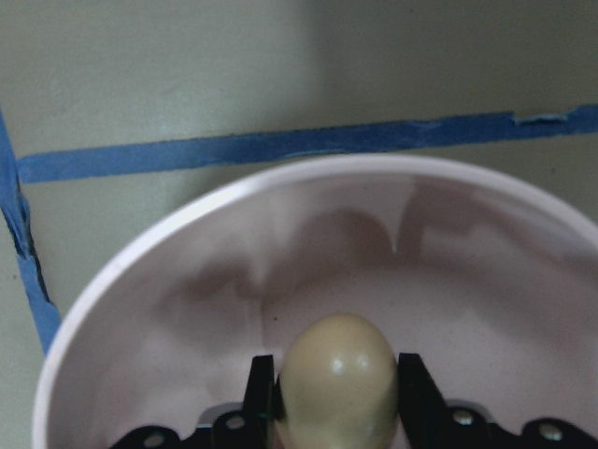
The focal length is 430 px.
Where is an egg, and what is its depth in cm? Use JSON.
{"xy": [337, 373], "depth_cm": 13.6}
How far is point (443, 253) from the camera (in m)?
0.157
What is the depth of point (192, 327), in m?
0.146
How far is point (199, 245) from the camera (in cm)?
12.7
